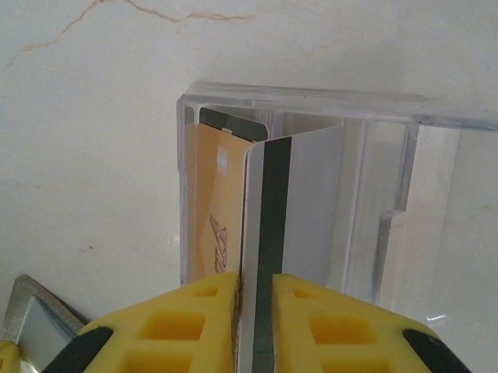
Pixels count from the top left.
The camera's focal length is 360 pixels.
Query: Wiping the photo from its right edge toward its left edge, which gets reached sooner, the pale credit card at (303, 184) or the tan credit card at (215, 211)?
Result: The pale credit card.
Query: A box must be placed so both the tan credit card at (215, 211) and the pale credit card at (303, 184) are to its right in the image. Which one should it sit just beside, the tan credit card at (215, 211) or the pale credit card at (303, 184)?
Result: The tan credit card.
